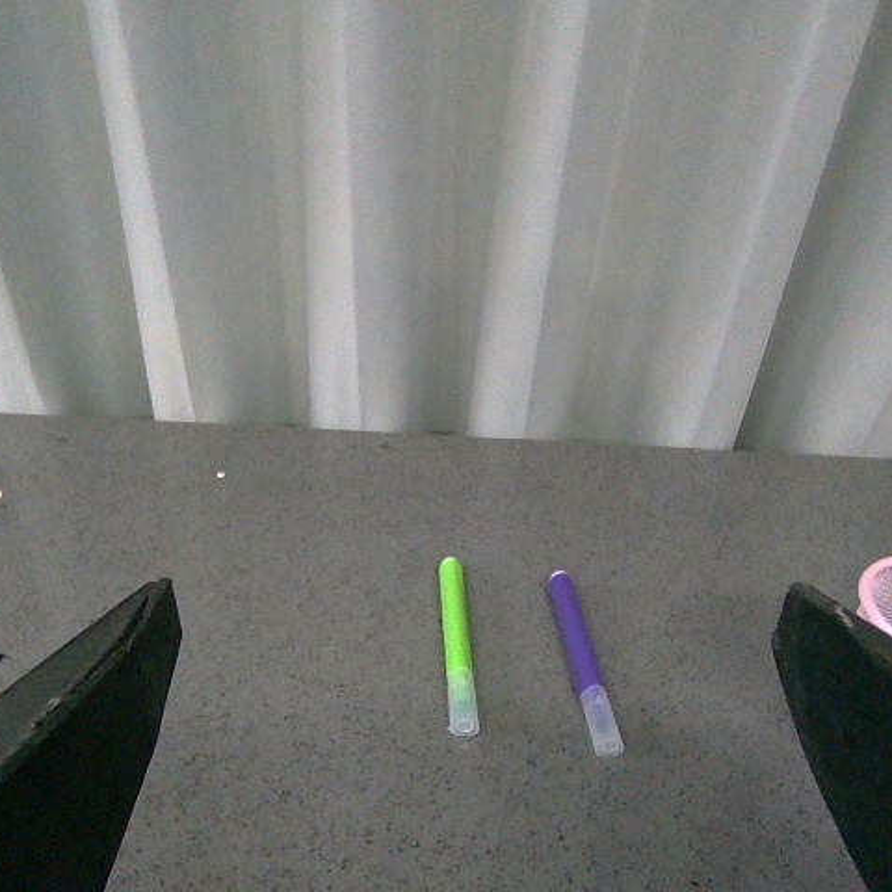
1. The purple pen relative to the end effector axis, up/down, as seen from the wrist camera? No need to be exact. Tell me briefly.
Just 25 cm down.
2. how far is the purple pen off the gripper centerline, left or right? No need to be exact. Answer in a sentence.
My estimate is 10 cm right.
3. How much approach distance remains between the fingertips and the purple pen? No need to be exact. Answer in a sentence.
It's 26 cm.
